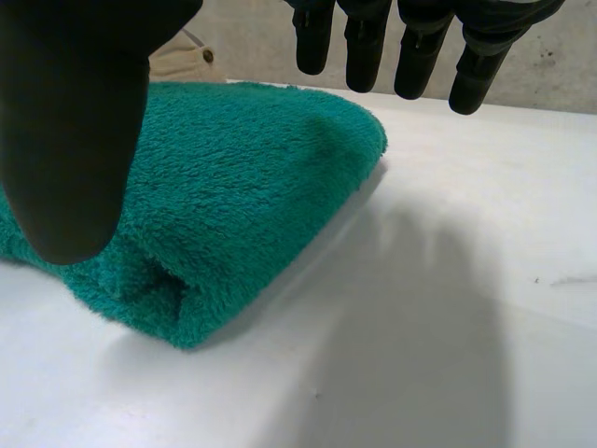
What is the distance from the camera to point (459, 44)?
58.4 centimetres

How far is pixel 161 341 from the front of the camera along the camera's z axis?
12.7 centimetres

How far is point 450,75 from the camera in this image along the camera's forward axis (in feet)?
1.994

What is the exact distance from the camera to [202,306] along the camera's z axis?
0.116 meters

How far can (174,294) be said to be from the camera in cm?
12.6

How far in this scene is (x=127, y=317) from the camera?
0.130 meters

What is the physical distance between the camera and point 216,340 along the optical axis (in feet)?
0.420

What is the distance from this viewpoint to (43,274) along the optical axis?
6.26 inches

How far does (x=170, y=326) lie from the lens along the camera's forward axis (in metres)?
0.121
